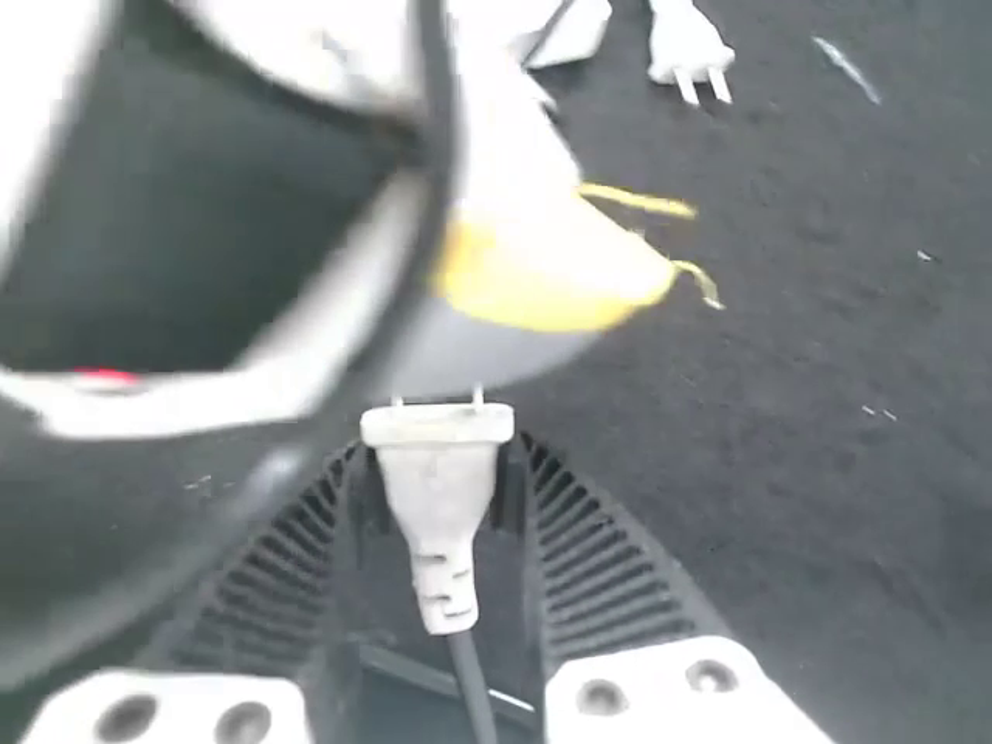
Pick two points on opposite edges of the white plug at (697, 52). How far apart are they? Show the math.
Actual size: about 2.7 cm
Endpoints: (651, 50), (733, 54)
Apparent size = sqrt((733 - 651)^2 + (54 - 50)^2) = 82 px
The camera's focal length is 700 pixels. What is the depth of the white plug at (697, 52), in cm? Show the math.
Distance from the camera = focal length * actual size / apparent size = 700 * 2.7 / 82 = 23.0 cm
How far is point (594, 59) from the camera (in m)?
0.239
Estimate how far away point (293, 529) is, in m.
0.099
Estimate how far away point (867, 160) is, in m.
0.247
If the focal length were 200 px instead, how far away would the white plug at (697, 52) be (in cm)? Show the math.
Distance from the camera = focal length * actual size / apparent size = 200 * 2.7 / 82 = 6.6 cm
